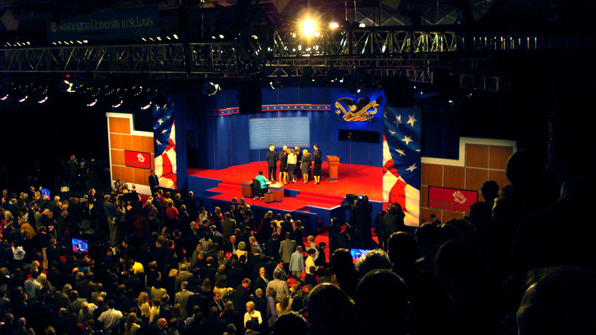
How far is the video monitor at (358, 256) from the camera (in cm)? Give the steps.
Edge pixels: (350, 250), (370, 250)
Actual size ~ 34.9 cm
Size in pixels = 370 - 350 = 20 px
Focal length ~ 530 px
Depth = focal length * actual size / size in pixels = 530 * 34.9 / 20 = 924.9 cm
